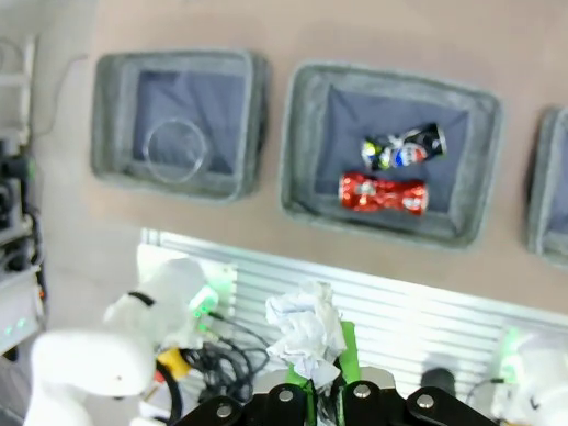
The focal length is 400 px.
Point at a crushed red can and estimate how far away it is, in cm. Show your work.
Location: (363, 193)
Opposite edges: (339, 190), (428, 198)
Span in the image = √((428 − 339)² + (198 − 190)²) = 89 px
Real span ≈ 12.5 cm
Distance from the camera = focal length × real span ÷ span in the image = 400 × 12.5 ÷ 89 = 56.2 cm
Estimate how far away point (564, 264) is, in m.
0.492
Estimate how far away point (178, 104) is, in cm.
61.4
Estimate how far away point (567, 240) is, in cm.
54.2
